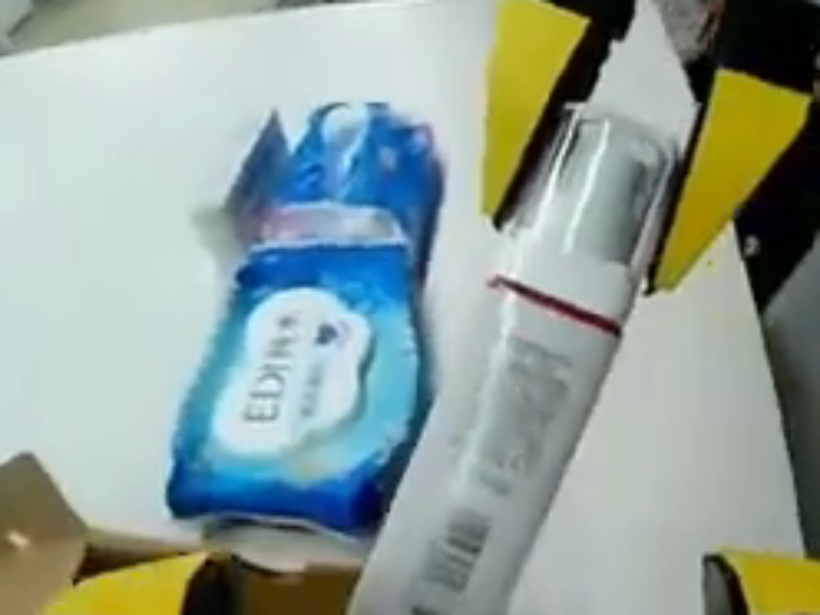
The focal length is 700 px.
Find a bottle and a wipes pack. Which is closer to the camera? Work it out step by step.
Bottle: pixel (586, 226), depth ≈ 12.9 cm
Wipes pack: pixel (305, 401), depth ≈ 32.7 cm
Depths: 12.9 < 32.7
Closer to the camera: bottle
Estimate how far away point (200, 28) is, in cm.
81.0
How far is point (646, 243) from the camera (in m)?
0.132
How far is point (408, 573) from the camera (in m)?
0.118
